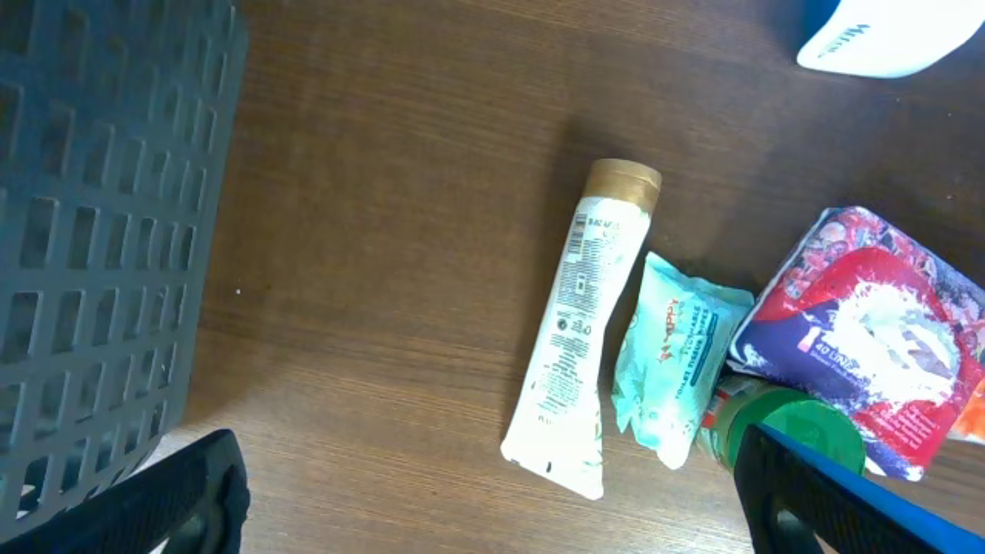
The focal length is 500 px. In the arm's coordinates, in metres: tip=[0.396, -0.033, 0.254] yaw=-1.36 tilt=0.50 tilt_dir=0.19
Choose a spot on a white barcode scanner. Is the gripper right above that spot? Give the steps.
White barcode scanner: at (884, 39)
Spot straight below the gripper: (487, 340)
Offset right in the picture ≈ 0.255 m
Offset up in the picture ≈ 0.199 m
Picture right, in the arm's axes = (cos(yaw), sin(yaw)) = (cos(-1.36), sin(-1.36)) = (0.209, -0.978)
Picture up, in the arm's axes = (-sin(yaw), cos(yaw)) = (0.978, 0.209)
Move = offset right × picture right + offset up × picture up = 0.255 × (0.209, -0.978) + 0.199 × (0.978, 0.209) = (0.248, -0.208) m
Target = tip + move = (0.396, -0.033) + (0.248, -0.208) = (0.644, -0.241) m
Distance to move = √(0.248² + (-0.208)²) = 0.324 m
Lined up (within 0.02 m)? 0.324 ≥ 0.02, so no
